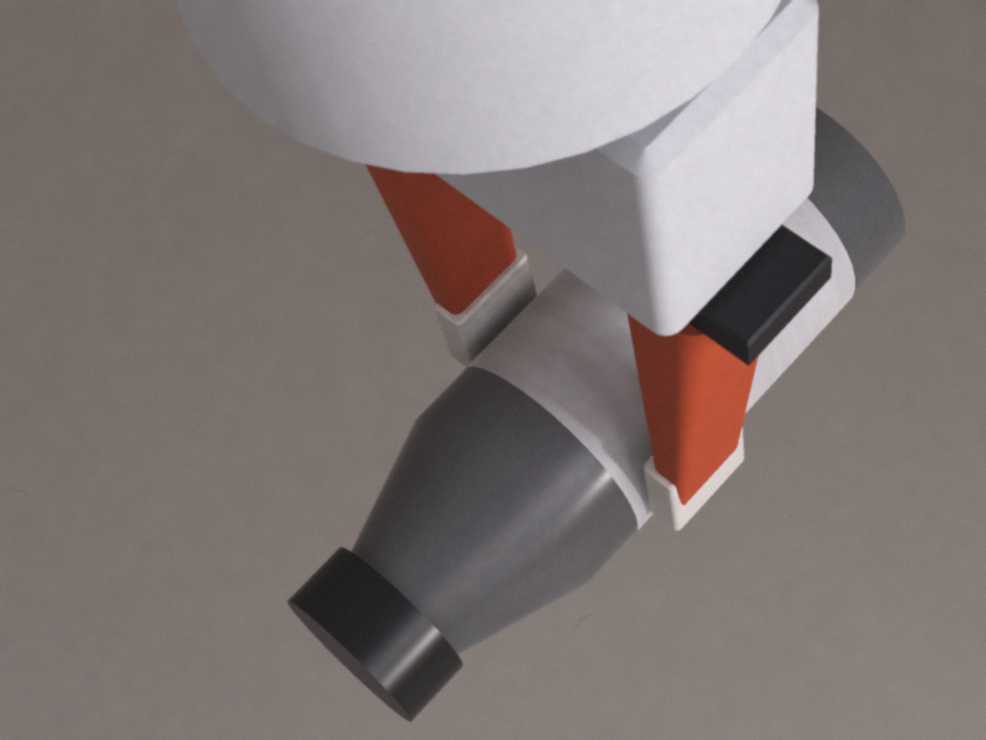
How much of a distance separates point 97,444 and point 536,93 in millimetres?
683

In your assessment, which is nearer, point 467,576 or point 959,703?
point 467,576

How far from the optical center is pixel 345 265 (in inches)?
36.63

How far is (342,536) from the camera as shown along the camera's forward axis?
30.71 inches

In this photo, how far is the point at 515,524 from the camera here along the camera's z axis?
0.956 ft

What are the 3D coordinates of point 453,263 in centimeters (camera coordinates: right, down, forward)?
(-0.7, -1.8, 29.6)

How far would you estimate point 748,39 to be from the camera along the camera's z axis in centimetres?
18.6

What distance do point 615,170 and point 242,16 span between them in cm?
4.5

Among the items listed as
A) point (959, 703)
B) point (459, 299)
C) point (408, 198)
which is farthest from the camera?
point (959, 703)

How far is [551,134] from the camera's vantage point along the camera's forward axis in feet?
0.59

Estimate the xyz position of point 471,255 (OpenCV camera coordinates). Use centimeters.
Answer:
(-0.4, -2.0, 29.9)

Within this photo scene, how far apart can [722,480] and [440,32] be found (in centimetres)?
15.7

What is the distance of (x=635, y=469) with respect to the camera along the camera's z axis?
0.979 ft

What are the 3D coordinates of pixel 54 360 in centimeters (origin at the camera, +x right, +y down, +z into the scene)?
(-22.0, -0.5, 87.2)

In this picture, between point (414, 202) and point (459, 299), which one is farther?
point (459, 299)

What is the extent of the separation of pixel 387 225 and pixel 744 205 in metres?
0.75

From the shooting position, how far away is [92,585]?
2.488 ft

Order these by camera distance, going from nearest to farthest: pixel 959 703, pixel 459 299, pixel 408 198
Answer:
1. pixel 408 198
2. pixel 459 299
3. pixel 959 703

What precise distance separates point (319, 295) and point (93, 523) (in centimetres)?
18.8

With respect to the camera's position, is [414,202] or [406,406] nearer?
[414,202]

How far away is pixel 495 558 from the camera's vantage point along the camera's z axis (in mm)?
292

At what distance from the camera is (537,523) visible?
292mm

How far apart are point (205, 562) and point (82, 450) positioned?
9.8 cm
